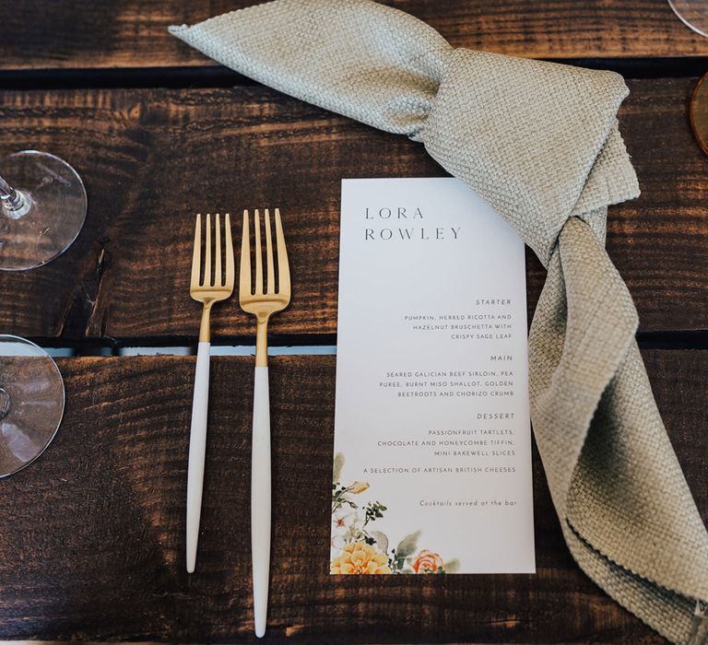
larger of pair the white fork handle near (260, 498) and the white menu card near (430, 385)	The white menu card
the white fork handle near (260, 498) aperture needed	0.9 cm
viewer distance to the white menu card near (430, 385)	55.2 cm
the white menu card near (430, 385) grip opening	9.8 cm
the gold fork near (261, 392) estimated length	21.8 cm
